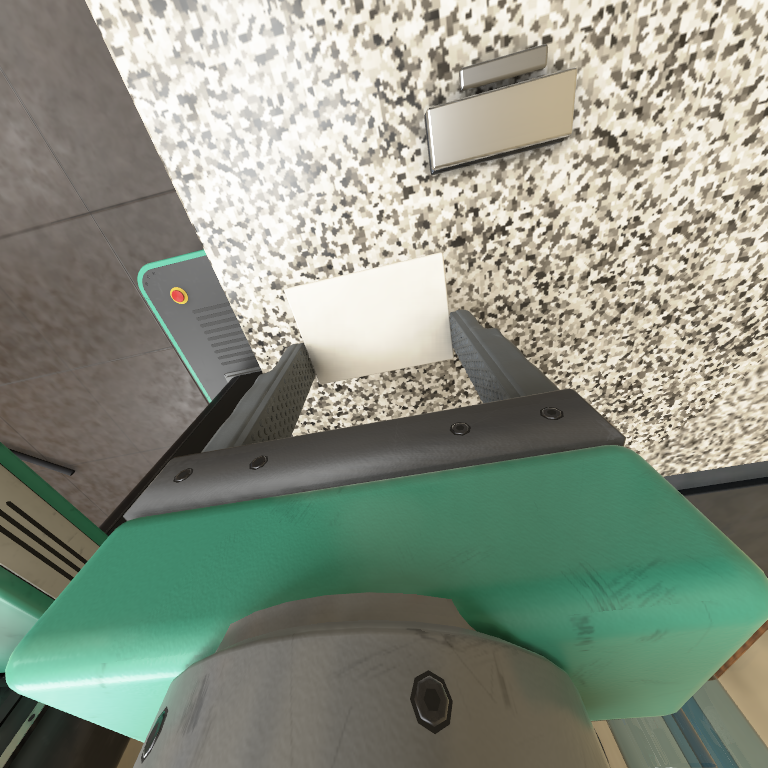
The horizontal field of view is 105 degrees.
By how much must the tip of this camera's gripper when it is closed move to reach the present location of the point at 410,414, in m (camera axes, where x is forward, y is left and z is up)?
(0.127, -0.031, -0.057)

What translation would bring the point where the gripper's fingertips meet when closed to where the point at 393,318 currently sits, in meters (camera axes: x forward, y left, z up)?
(-0.011, -0.009, 0.014)

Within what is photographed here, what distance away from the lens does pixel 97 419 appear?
4.471ft

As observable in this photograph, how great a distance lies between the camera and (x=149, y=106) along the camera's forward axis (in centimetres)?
18.7

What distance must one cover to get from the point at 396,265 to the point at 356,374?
0.071 metres

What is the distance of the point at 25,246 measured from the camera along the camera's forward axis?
3.278 feet

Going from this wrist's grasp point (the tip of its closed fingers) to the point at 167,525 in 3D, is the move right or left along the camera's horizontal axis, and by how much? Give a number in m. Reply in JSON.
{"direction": "left", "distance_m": 0.042}

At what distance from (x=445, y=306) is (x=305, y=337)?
0.281ft

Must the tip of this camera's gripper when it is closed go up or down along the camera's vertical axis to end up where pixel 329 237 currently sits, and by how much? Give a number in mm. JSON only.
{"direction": "up", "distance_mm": 89}

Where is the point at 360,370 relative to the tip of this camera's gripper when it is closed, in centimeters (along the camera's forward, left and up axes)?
(0.6, 1.2, -1.6)

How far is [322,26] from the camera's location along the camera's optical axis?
171 mm

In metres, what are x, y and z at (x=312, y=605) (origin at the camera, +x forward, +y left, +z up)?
(0.038, 0.009, -0.029)

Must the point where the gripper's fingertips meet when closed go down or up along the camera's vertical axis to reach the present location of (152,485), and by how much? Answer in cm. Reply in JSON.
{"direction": "down", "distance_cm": 5.0}

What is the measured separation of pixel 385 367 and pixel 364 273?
5.9cm

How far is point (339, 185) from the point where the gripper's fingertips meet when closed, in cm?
12.4

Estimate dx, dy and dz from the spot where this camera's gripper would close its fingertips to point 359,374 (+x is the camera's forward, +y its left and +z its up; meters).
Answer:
(0.007, 0.013, -0.018)

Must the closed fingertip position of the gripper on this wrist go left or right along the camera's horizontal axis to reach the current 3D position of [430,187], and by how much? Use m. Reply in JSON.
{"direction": "right", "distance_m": 0.037}

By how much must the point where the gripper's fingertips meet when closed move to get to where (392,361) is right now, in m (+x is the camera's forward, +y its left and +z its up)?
(0.003, -0.008, -0.010)

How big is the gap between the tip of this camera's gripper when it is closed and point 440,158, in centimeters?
13.0

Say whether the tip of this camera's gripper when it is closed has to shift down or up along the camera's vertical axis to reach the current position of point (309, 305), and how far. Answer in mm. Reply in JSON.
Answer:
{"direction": "up", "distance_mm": 21}
